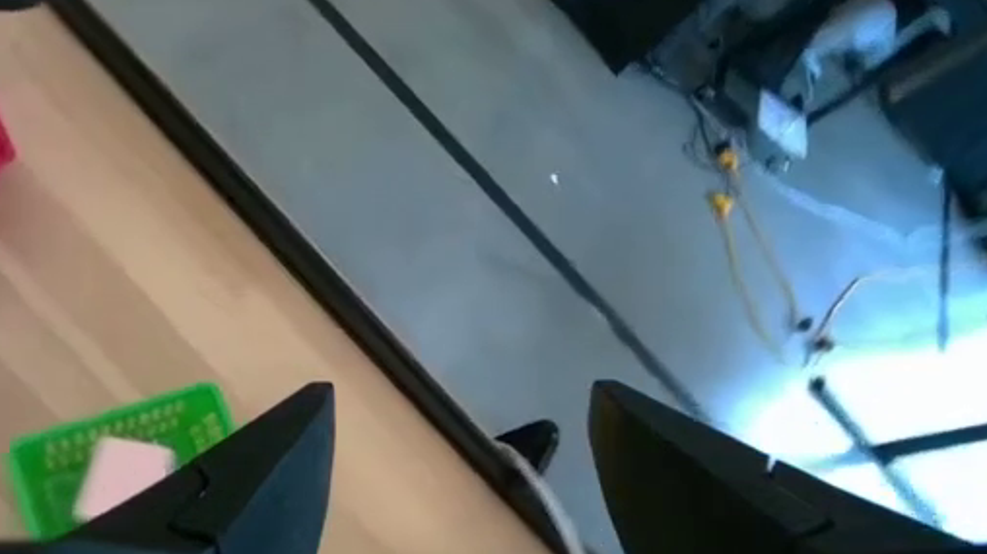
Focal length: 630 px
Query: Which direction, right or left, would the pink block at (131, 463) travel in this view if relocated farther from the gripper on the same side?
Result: left
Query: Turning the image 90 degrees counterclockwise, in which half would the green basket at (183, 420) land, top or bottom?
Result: bottom
